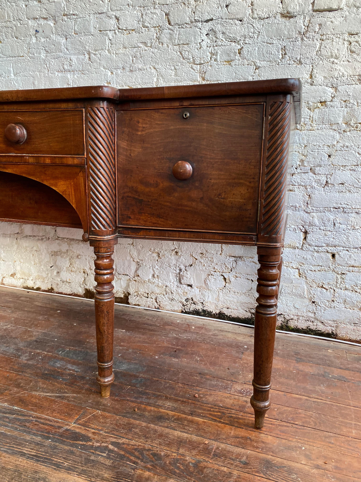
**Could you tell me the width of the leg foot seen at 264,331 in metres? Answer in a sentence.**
The width across the leg foot seen at 264,331 works out to 0.06m.

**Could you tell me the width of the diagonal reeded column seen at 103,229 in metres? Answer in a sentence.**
The width across the diagonal reeded column seen at 103,229 works out to 0.07m.

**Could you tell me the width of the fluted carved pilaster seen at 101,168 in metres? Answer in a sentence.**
The width across the fluted carved pilaster seen at 101,168 works out to 0.08m.

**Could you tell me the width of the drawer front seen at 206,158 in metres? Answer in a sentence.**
The width across the drawer front seen at 206,158 works out to 0.40m.

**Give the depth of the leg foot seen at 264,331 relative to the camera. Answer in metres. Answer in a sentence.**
Relative to the camera, the leg foot seen at 264,331 sits at a depth of 1.33m.

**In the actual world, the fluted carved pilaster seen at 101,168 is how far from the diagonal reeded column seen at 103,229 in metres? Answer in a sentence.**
The vector from the fluted carved pilaster seen at 101,168 to the diagonal reeded column seen at 103,229 has a length of 0.18m.

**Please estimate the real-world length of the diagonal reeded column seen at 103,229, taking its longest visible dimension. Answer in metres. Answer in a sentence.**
The actual length of the diagonal reeded column seen at 103,229 is close to 0.86m.

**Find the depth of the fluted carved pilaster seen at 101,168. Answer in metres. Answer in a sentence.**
Relative to the camera, the fluted carved pilaster seen at 101,168 sits at a depth of 1.33m.

